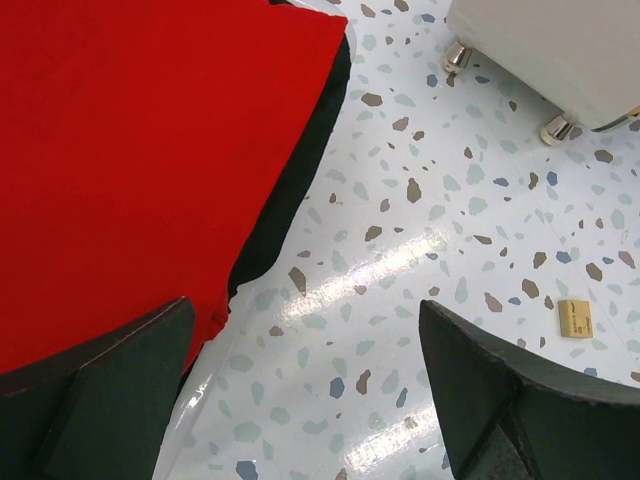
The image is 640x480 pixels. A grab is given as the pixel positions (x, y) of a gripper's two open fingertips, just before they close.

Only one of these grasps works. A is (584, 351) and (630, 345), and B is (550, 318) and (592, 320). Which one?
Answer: B

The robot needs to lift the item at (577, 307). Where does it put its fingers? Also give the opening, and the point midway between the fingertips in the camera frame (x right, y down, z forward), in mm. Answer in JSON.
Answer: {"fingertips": [[568, 285], [576, 356]], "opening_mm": 63, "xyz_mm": [221, 69, 347]}

